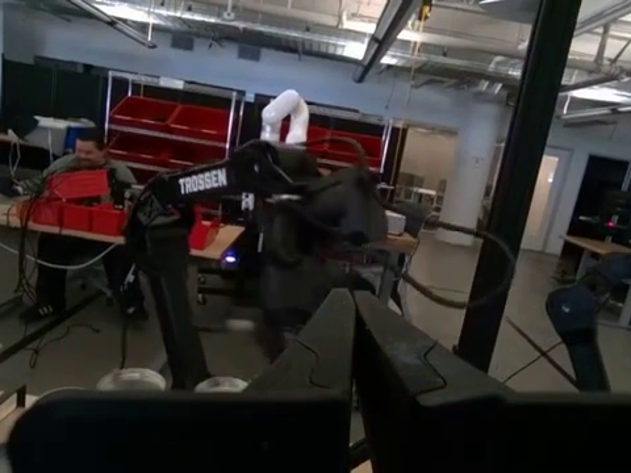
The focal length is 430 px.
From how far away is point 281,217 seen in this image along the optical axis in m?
0.45

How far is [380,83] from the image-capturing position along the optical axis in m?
4.87

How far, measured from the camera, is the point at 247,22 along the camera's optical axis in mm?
4493

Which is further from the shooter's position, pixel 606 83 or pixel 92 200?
pixel 606 83

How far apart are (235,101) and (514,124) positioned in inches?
164.45

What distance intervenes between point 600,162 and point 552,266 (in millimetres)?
1373

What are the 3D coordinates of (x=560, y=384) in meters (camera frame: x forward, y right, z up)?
(2.983, 1.747, -1.054)

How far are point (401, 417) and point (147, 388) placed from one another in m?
0.44

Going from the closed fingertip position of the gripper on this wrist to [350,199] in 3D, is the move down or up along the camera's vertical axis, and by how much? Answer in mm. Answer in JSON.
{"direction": "up", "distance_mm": 55}

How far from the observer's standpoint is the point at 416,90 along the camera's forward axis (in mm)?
4905

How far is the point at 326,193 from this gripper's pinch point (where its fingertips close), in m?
0.32

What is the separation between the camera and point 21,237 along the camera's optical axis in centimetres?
216.2

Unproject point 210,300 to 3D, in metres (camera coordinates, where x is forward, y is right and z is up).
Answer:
(3.446, -0.844, -0.516)

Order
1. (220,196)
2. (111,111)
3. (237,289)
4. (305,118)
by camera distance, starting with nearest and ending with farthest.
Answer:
(220,196), (305,118), (237,289), (111,111)

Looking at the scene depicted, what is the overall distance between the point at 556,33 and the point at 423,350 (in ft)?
1.76

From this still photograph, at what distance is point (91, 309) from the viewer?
2.99 m

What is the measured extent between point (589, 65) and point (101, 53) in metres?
5.14

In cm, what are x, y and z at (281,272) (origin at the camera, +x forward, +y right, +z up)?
(42.5, -3.3, -3.6)

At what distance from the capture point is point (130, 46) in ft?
15.33

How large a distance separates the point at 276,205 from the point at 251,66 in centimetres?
475.1

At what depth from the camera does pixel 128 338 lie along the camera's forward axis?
266.1cm

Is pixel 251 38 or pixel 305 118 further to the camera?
pixel 251 38

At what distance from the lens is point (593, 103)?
495.1 centimetres

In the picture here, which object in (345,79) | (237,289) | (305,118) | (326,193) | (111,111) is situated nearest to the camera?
(326,193)

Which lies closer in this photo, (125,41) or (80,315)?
(80,315)

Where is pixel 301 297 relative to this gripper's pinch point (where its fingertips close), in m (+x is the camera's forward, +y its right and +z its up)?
(0.299, -0.024, -0.039)

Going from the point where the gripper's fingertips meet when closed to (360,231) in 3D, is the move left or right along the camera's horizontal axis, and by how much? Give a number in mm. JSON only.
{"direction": "right", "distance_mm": 31}
